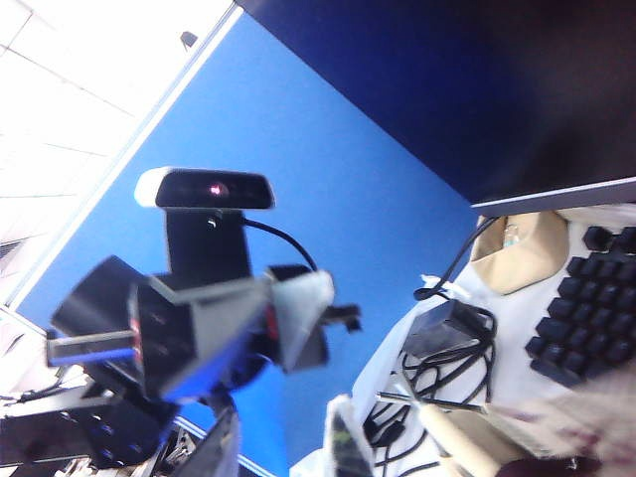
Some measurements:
Question: Which is the far one, the surface at column 23, row 66 or the surface at column 297, row 337?
Answer: The surface at column 23, row 66.

Question: The surface at column 154, row 278 and the surface at column 509, row 298: which of them is farther from the lens?
Answer: The surface at column 509, row 298.

Question: Is the surface at column 387, row 315 less than 10 inches away from where the picture was taken? (yes/no)
Answer: No.

Question: Looking at this photo, what's the depth of the surface at column 411, row 317?
Answer: 23.2 inches.

Question: Give an estimate of the distance between the surface at column 396, row 96 and the surface at column 23, row 66.
Answer: 136.2 inches.

Question: how far away is the surface at column 411, row 317 from the surface at column 509, row 298
Answer: 5.0 inches.

